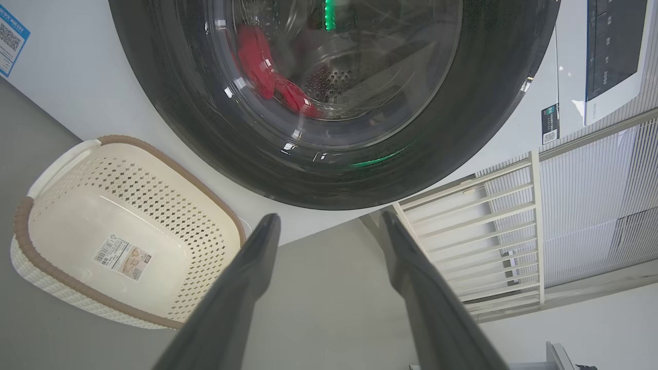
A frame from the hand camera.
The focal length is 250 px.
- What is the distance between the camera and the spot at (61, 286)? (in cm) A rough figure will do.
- 27 cm.
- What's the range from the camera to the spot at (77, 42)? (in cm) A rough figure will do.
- 32 cm.
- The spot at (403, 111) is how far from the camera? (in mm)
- 374 mm.
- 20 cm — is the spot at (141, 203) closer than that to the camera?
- No.
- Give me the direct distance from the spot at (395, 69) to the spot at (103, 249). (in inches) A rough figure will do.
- 22 in.
